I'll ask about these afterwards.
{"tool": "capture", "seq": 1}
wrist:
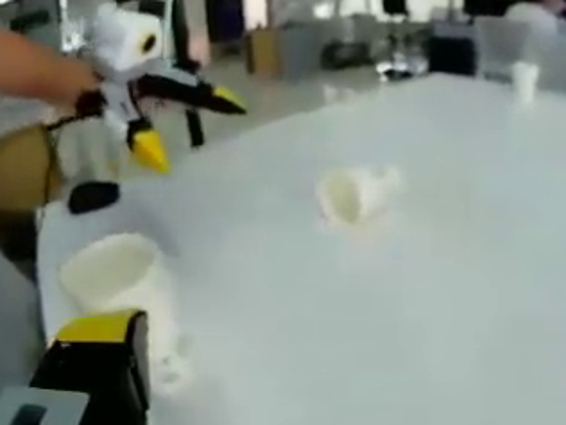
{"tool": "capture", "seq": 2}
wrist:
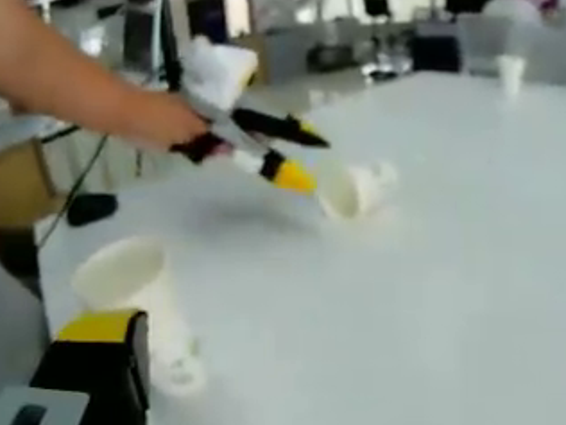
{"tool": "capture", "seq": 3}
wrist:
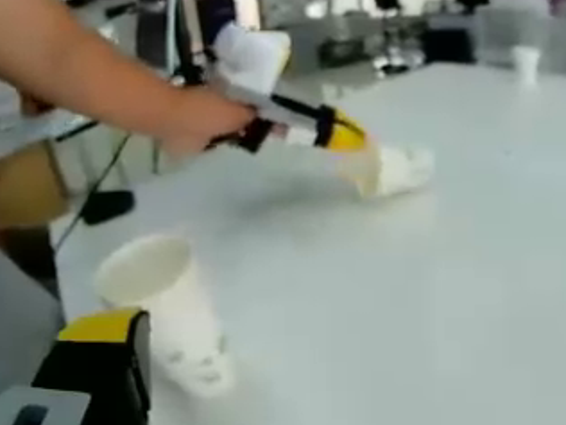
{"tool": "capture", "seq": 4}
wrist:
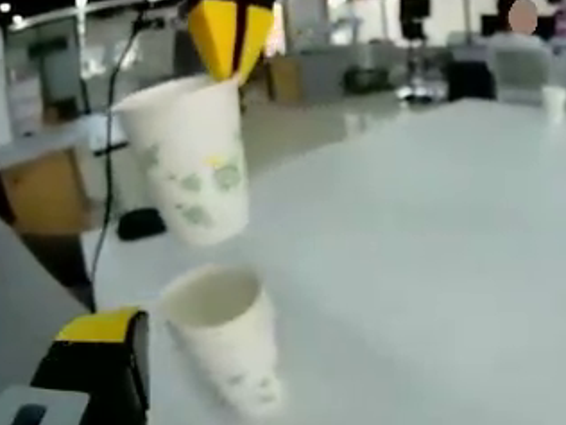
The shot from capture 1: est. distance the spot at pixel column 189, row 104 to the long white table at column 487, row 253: 367 mm
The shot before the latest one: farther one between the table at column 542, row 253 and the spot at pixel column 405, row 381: The table at column 542, row 253
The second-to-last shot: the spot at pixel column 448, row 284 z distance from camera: 306 mm
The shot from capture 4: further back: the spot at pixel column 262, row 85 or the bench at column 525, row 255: The spot at pixel column 262, row 85
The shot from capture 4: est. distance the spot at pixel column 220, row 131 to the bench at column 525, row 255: 369 mm
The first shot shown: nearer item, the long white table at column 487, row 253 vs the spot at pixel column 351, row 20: The long white table at column 487, row 253
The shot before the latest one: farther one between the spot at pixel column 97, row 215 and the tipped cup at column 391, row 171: The spot at pixel column 97, row 215
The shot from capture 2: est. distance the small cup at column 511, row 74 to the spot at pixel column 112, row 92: 909 mm
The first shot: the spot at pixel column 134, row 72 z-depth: 370 mm
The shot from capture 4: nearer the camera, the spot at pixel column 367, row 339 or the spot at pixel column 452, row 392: The spot at pixel column 452, row 392
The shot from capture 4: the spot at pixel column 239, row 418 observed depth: 271 mm
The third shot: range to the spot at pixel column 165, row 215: 536 mm
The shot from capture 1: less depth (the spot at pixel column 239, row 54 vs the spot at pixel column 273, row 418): The spot at pixel column 273, row 418
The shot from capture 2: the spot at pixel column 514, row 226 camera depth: 360 mm
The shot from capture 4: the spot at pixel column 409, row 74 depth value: 5184 mm
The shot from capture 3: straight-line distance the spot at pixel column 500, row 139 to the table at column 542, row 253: 304 mm
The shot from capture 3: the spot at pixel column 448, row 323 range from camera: 269 mm
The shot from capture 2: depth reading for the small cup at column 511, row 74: 794 mm
